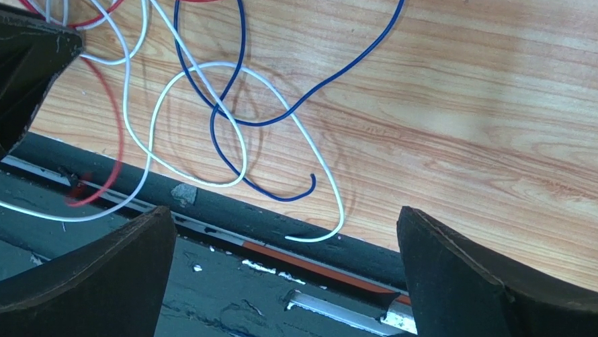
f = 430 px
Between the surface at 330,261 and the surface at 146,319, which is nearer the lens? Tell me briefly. the surface at 146,319
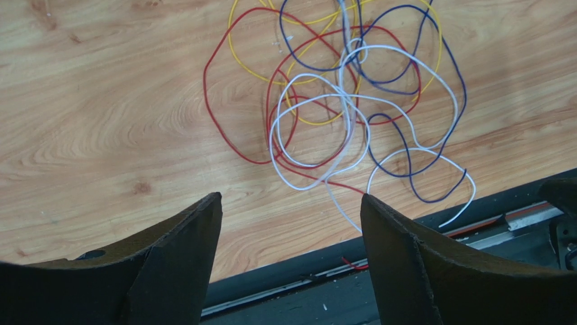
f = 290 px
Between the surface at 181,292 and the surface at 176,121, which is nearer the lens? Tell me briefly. the surface at 181,292
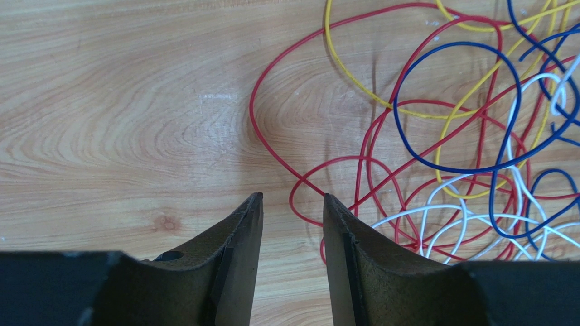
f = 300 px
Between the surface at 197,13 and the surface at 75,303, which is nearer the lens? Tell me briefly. the surface at 75,303
